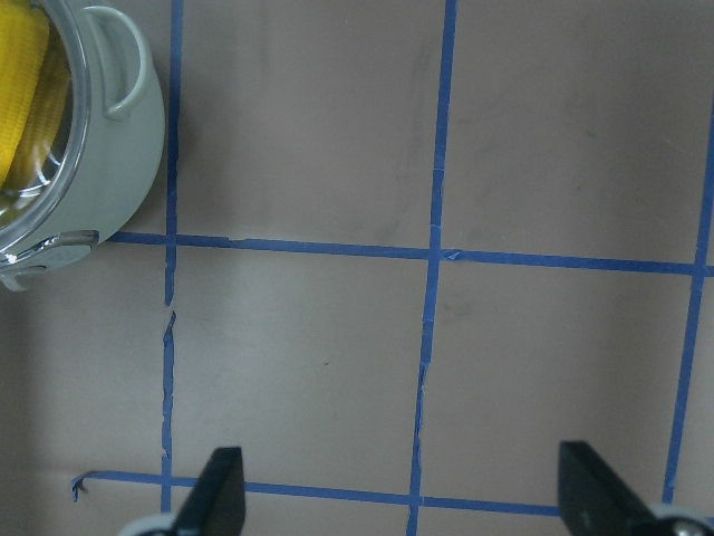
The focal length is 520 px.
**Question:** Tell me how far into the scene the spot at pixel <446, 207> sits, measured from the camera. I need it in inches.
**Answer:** about 18.4 in

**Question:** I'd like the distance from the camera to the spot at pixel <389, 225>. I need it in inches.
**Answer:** about 18.6 in

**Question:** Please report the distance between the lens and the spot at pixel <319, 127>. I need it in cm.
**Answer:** about 46.5 cm

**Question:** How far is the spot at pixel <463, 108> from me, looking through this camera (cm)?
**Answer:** about 45.7 cm

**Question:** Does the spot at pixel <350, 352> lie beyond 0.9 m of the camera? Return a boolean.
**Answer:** false

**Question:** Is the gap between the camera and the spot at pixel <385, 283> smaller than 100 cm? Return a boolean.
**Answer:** true

